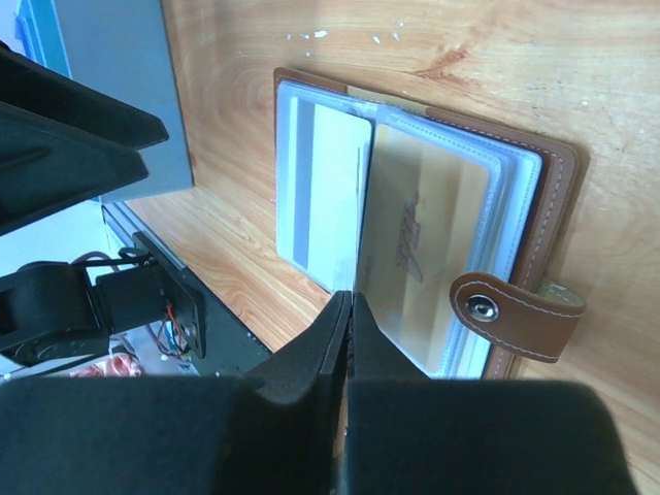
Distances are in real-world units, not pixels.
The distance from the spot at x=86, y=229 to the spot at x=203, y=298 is 42 cm.
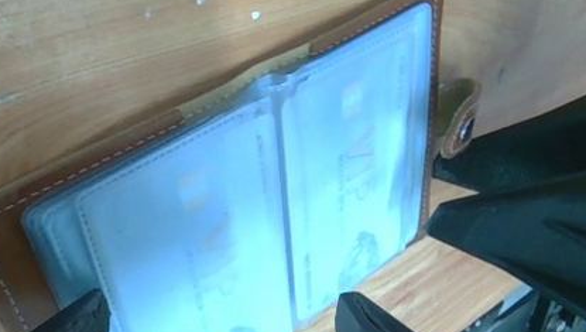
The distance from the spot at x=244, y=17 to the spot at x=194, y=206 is 5 cm.
